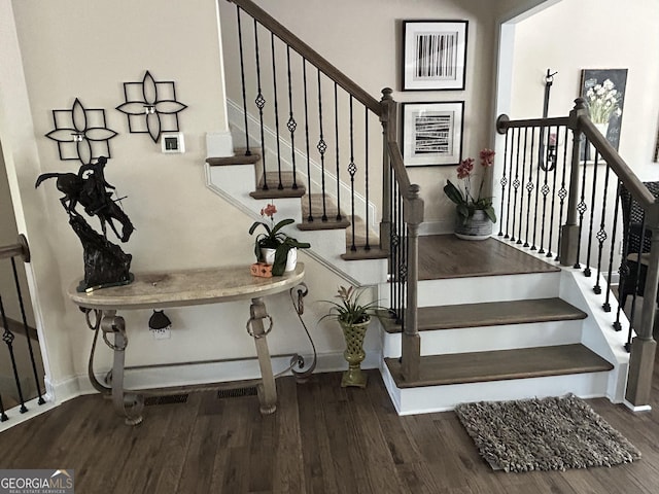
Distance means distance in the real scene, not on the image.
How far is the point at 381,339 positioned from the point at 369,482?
1.06 metres

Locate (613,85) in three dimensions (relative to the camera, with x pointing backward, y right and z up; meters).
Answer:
(-4.21, 2.53, 1.44)

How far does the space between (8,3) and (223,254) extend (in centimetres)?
168

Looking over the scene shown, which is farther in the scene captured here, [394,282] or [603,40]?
[603,40]

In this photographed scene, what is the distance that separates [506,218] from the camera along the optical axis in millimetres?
4297

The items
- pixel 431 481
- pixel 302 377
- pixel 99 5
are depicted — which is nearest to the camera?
pixel 431 481

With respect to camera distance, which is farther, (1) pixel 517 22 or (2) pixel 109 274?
(1) pixel 517 22

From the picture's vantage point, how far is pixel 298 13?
377 cm

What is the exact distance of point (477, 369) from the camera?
266 cm

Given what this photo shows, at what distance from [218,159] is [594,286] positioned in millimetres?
2426

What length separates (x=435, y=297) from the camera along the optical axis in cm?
305

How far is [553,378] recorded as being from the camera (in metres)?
2.64

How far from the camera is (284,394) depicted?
283 centimetres

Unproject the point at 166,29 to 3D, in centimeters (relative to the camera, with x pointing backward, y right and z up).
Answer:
(-255, -88, 118)

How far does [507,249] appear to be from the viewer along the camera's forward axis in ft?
12.0

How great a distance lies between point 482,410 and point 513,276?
953mm

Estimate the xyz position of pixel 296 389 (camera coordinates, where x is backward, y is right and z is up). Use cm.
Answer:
(-288, -20, -87)

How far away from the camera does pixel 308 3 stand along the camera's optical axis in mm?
3756

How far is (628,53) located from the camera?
4180mm

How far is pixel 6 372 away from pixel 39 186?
250 cm

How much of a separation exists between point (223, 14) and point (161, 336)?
2484 millimetres

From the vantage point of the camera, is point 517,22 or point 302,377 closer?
point 302,377

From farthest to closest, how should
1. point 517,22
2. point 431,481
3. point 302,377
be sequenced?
1. point 517,22
2. point 302,377
3. point 431,481
